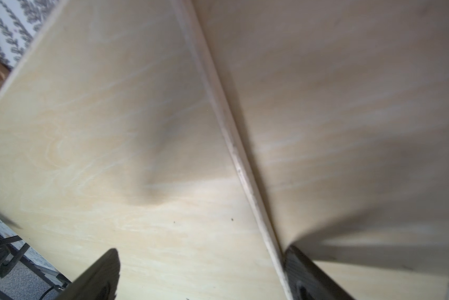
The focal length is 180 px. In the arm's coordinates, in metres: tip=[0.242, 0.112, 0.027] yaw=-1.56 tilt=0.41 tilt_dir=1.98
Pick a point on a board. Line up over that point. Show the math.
Board: pixel (98, 140)
Spot straight below the gripper: (212, 230)
Gap right in the picture ≈ -0.070 m
Gap up in the picture ≈ 0.045 m
Picture right, in the arm's axes = (cos(yaw), sin(yaw)) = (cos(-1.56), sin(-1.56)) = (0.011, -1.000)
Picture up, in the arm's axes = (-sin(yaw), cos(yaw)) = (1.000, 0.011)
Move = gap right × picture right + gap up × picture up = -0.070 × (0.011, -1.000) + 0.045 × (1.000, 0.011) = (0.044, 0.070) m
Target = tip + move = (0.242, 0.112) + (0.044, 0.070) = (0.286, 0.182) m
Length of the move = √(0.044² + 0.070²) = 0.083 m
Already lined up (within 0.02 m)? 0.083 ≥ 0.02, so no
